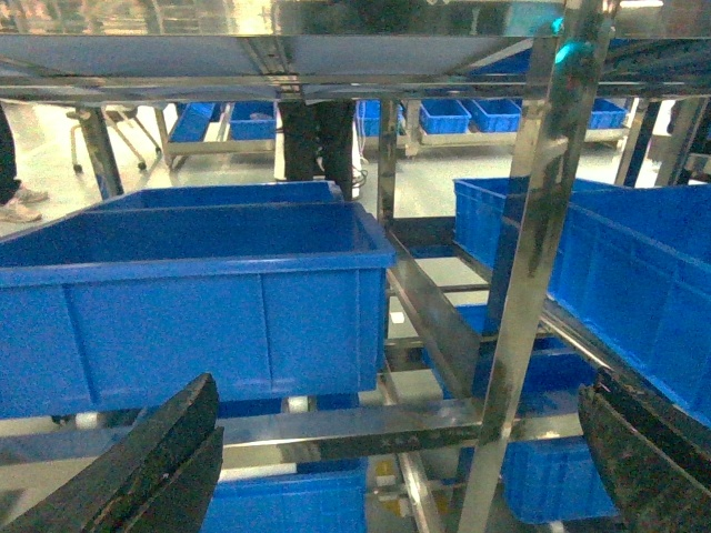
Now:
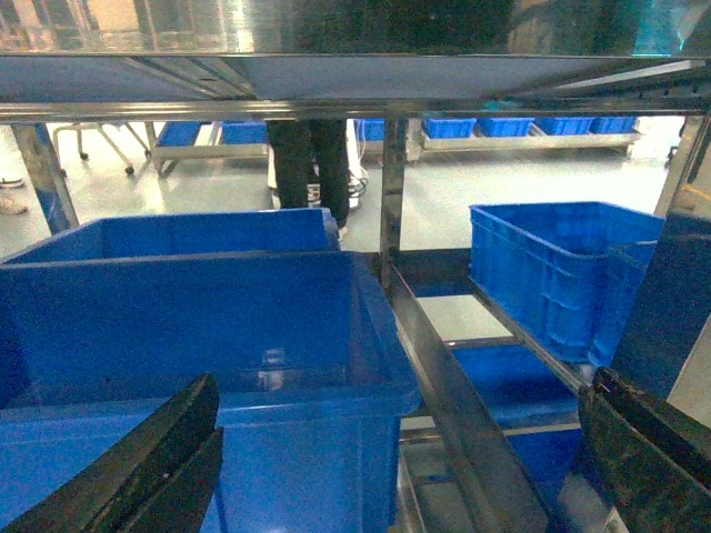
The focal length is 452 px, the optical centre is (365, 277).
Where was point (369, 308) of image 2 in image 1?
[365, 227]
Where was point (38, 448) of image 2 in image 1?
[152, 294]
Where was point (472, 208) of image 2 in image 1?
[456, 181]
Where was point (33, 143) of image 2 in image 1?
[88, 125]
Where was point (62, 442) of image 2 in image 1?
[167, 290]
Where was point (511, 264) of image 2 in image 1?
[485, 222]
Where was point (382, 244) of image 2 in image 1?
[379, 215]
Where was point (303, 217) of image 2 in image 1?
[311, 188]
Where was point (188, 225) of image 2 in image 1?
[214, 195]
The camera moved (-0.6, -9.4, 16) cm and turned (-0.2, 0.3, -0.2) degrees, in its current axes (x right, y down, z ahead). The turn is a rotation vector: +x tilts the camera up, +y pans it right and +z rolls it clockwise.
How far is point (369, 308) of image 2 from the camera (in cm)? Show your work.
Match in image 1: (365, 227)
Lens distortion: small
Corrected for the turn = (365, 227) rotated by (0.2, -0.3, 0.2) degrees = (363, 225)
Shift in y = 225 − 308 = -83 px
Pixels from centre = 225 − 277 = -52 px
Depth = (focal length × move down − pixels from centre × move ahead) / shift = (452 × (-9.4) − (-52) × 16) / (-83) = (-4248.8 − (-832)) / (-83) = -3416.8 / (-83) = 41.2 cm
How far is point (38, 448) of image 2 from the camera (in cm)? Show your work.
Match in image 1: (152, 294)
Lens distortion: small
Corrected for the turn = (152, 294) rotated by (0.2, -0.3, 0.2) degrees = (149, 292)
Shift in y = 292 − 448 = -156 px
Pixels from centre = 292 − 277 = 15 px
Depth = (focal length × move down − pixels from centre × move ahead) / shift = (452 × (-9.4) − 15 × 16) / (-156) = (-4248.8 − 240) / (-156) = -4488.8 / (-156) = 28.8 cm
